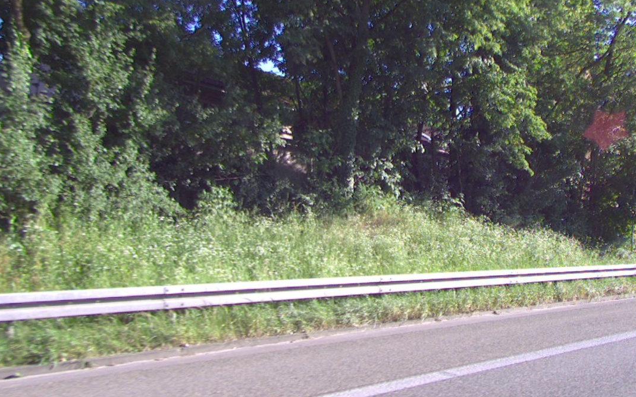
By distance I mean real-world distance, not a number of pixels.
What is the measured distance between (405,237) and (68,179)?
8106 millimetres

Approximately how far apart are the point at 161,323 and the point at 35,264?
323 centimetres

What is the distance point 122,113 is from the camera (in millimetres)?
11947

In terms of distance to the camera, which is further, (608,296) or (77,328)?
(608,296)

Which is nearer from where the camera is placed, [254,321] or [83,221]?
[254,321]

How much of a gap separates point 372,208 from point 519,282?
4930 millimetres

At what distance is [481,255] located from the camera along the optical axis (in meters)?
15.9

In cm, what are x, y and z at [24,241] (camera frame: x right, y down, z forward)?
(-513, 73, 1053)

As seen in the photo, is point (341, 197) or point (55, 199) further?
point (341, 197)

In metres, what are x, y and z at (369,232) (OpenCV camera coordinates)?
(1.29, 0.83, 14.77)

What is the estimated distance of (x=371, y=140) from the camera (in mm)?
17115

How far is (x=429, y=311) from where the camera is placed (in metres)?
10.8

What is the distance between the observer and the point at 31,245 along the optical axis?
10.3m

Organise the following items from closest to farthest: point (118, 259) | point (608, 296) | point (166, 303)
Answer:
point (166, 303)
point (118, 259)
point (608, 296)

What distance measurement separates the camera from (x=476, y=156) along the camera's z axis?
19.1 metres

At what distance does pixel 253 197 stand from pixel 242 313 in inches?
276

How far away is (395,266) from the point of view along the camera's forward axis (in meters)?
12.7

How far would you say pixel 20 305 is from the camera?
693cm

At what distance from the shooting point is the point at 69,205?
37.1 ft

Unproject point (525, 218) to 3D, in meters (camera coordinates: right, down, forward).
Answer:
(7.44, 0.69, 20.91)

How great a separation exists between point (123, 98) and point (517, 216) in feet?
46.1

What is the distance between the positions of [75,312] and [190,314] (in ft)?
5.06

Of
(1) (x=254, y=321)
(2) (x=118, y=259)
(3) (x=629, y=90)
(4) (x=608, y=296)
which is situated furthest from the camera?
(3) (x=629, y=90)
